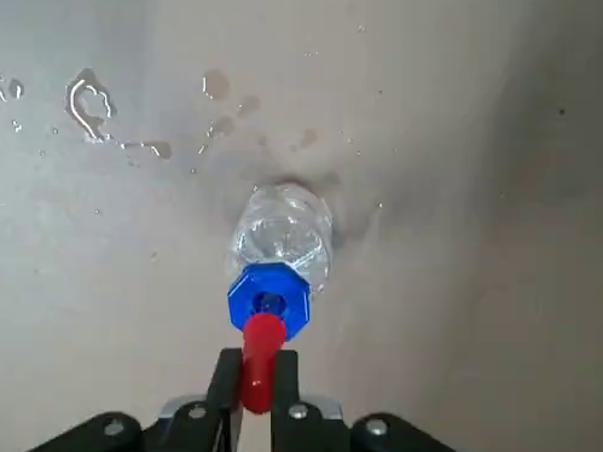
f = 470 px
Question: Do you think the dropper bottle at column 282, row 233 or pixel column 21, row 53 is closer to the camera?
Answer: The dropper bottle at column 282, row 233 sits closer.

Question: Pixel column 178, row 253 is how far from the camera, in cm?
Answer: That's 31.4 cm.

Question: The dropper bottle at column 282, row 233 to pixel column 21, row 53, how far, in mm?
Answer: It comes to 198 mm.

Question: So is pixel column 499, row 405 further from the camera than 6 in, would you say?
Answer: yes

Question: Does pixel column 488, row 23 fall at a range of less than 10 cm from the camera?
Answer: no

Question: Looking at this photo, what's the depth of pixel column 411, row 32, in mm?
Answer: The depth is 260 mm.

